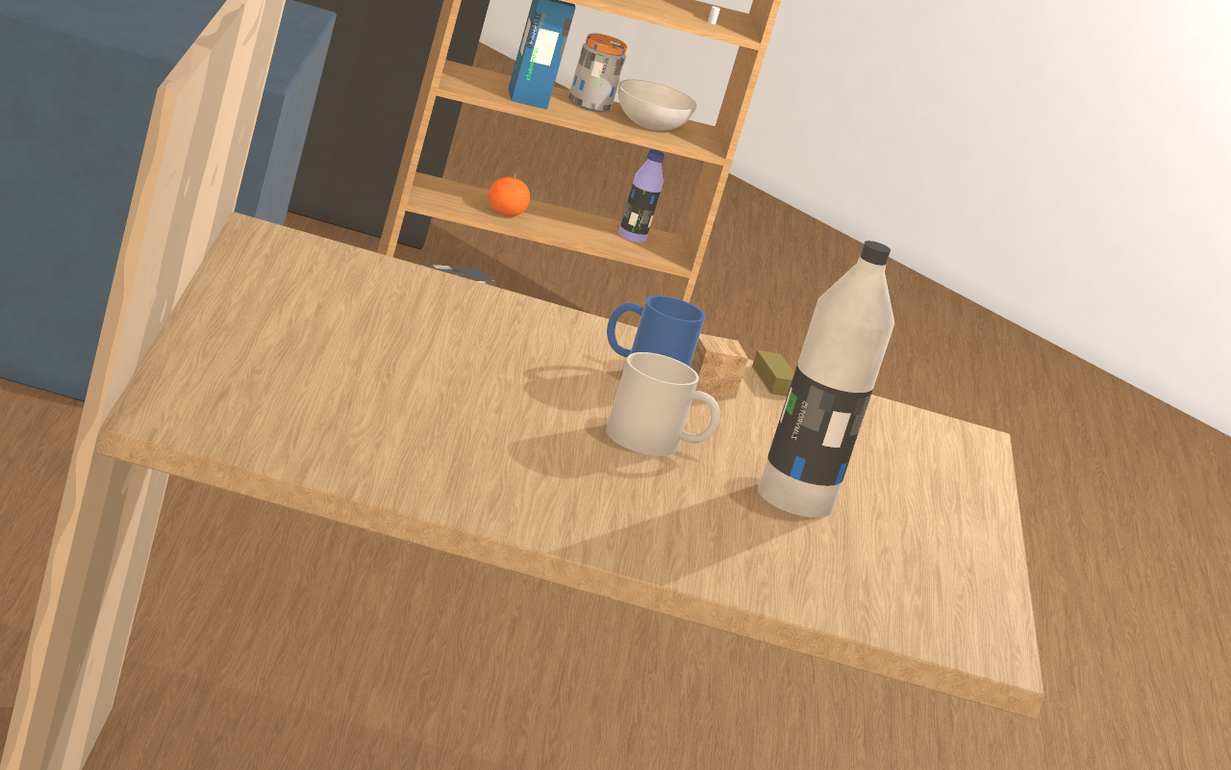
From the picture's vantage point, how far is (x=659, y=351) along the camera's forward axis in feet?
12.171

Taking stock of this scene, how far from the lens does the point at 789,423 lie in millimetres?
3488

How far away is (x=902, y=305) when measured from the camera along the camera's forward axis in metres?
6.635

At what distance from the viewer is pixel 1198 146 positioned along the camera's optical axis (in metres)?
6.409

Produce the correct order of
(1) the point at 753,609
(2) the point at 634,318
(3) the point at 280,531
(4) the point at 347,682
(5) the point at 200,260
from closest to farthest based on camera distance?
(1) the point at 753,609 → (5) the point at 200,260 → (4) the point at 347,682 → (3) the point at 280,531 → (2) the point at 634,318

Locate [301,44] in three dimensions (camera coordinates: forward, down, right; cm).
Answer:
(510.1, -54.9, -50.7)

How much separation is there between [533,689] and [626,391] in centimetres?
111.1

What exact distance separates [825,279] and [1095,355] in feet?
1.927

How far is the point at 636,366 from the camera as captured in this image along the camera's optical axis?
358.4cm

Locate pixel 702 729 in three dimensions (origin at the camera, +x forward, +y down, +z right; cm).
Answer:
(458.7, 49.9, 12.6)

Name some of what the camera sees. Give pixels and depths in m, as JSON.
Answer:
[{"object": "bottle", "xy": [831, 390], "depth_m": 3.453}]

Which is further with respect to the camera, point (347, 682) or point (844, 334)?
point (347, 682)

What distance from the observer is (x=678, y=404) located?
3534mm

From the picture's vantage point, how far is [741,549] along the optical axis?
337.7 cm

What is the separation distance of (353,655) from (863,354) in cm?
130.7

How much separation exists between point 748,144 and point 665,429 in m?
3.642

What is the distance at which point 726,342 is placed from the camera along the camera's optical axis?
380.0 centimetres

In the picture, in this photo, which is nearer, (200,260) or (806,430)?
(806,430)
